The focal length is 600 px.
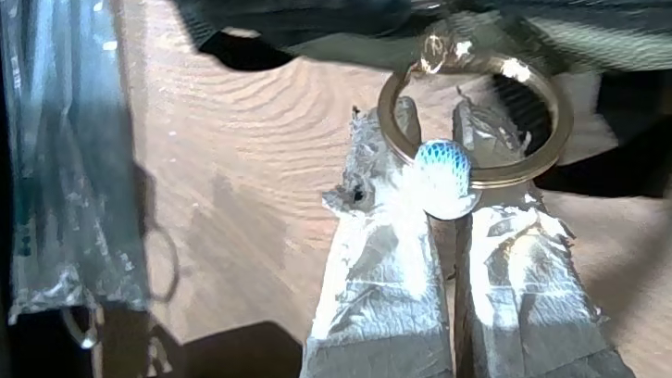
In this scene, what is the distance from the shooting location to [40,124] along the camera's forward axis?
0.597 meters

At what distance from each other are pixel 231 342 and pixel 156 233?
0.143 metres

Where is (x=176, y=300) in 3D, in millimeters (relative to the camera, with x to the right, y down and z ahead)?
(-160, 112, 626)

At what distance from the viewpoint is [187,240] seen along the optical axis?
0.577 metres

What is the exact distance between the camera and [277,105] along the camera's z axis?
43.1 cm

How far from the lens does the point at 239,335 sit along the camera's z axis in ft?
1.792

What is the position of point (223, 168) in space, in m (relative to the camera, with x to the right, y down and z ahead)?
(-0.091, -0.017, 0.500)

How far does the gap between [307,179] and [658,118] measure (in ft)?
0.796

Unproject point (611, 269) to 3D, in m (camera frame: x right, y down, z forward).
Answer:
(0.131, 0.038, 0.275)

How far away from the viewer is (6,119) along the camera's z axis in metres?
0.629

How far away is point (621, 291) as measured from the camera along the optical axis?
274 millimetres

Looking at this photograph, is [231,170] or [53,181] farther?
[53,181]

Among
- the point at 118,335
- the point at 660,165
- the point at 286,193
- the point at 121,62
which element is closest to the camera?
the point at 660,165

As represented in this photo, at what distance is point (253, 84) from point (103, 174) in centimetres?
24.8

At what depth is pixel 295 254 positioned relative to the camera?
1.497ft

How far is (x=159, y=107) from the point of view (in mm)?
556

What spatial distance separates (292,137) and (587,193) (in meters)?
0.217

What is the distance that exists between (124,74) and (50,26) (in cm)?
7.5

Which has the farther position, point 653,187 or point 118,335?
point 118,335

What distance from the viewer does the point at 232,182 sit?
0.496 m

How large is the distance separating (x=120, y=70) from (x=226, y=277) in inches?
8.79

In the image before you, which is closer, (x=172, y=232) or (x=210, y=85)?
(x=210, y=85)

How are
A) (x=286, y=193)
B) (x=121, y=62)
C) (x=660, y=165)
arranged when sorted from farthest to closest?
(x=121, y=62) → (x=286, y=193) → (x=660, y=165)
